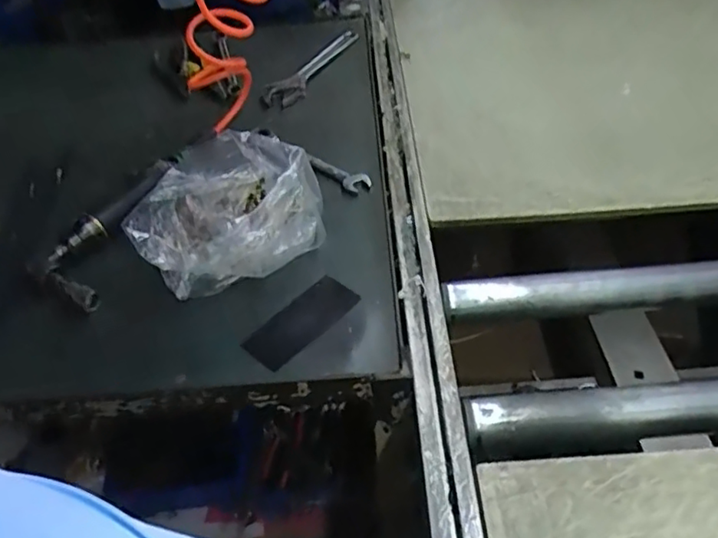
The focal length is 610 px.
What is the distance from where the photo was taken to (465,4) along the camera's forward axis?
1074 millimetres

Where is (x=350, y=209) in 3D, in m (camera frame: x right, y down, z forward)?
(-0.009, -0.070, 0.720)

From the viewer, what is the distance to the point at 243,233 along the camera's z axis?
24.10 inches

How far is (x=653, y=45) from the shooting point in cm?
90.4

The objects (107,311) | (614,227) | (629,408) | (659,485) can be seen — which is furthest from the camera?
(614,227)

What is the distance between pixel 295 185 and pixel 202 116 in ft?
1.41

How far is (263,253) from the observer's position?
607 mm

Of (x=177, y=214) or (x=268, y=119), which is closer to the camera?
(x=177, y=214)

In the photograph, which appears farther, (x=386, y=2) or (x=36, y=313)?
(x=386, y=2)

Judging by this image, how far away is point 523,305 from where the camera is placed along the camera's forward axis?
661mm

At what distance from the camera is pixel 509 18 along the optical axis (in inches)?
39.48

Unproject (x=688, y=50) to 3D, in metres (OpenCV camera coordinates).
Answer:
(0.479, -0.319, 0.891)

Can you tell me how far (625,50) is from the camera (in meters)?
0.89

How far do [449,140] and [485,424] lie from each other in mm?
401

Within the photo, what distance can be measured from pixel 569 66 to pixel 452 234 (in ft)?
0.97

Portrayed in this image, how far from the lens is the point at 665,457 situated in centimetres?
50.1

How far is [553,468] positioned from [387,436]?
17.5 cm

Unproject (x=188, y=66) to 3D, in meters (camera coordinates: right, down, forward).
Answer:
(-0.264, -0.314, 0.946)

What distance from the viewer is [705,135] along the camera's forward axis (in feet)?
2.60

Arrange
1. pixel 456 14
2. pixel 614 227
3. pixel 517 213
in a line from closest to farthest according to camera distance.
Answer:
pixel 517 213, pixel 614 227, pixel 456 14

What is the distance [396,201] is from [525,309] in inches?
7.90

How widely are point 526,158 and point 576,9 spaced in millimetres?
416

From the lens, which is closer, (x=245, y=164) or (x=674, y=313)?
(x=245, y=164)
